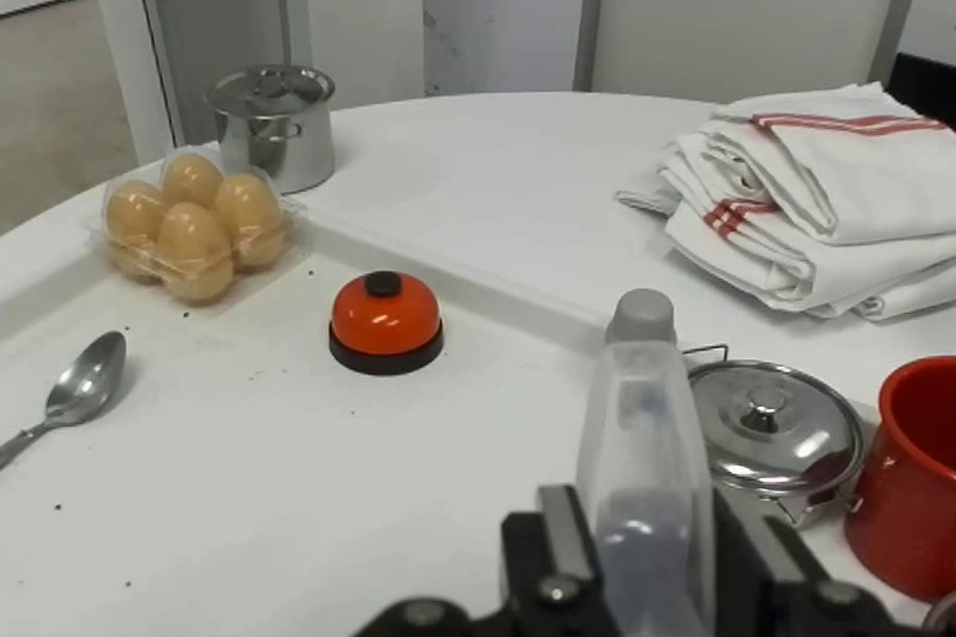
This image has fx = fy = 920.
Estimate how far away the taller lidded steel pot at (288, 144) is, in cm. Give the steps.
Real size ≈ 8.2 cm
Edge pixels: (221, 128), (331, 128)
Size in the image = 331 − 221 = 110 px
Depth = focal length × real size ÷ size in the image = 920 × 8.2 ÷ 110 = 68.6 cm
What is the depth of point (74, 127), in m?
2.650
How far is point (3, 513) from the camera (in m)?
0.470
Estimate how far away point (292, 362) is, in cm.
55.5
